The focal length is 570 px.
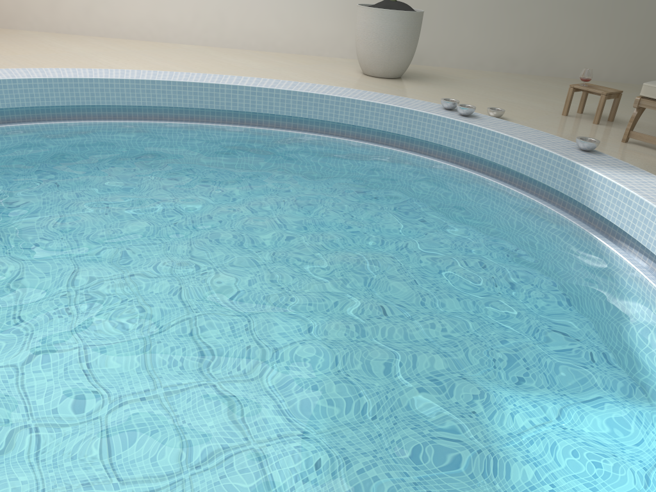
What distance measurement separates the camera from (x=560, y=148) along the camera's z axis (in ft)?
11.6

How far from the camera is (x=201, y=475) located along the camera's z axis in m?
1.51

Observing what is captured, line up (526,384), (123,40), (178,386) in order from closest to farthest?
(178,386), (526,384), (123,40)

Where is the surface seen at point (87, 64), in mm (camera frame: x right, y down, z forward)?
(-2128, -1606, 5025)

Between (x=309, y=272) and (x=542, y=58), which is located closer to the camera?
(x=309, y=272)

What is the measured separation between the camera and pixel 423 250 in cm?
285

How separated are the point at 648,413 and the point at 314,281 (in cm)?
133

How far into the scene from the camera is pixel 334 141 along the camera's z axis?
4.44 metres

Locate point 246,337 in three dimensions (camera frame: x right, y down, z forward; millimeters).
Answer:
(-298, 336, 2075)

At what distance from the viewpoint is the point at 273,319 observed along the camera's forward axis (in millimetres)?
2193

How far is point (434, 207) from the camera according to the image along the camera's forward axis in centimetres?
338

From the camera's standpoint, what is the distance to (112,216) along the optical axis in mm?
2895

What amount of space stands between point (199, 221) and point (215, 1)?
4.34 m

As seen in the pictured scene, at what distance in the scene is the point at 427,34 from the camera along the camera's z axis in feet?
21.5

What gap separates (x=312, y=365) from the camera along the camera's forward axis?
1.97 m

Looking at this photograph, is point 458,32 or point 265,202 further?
point 458,32

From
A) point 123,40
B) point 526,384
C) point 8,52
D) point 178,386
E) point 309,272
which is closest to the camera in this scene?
point 178,386

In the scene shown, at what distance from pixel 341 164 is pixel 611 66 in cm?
457

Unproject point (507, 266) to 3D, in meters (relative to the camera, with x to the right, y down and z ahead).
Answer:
(0.87, 0.10, 2.77)

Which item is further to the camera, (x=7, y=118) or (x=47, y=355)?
(x=7, y=118)

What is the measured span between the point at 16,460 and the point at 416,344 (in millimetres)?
1328

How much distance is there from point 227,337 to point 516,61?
5853 mm

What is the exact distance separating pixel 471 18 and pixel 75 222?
5.28 m
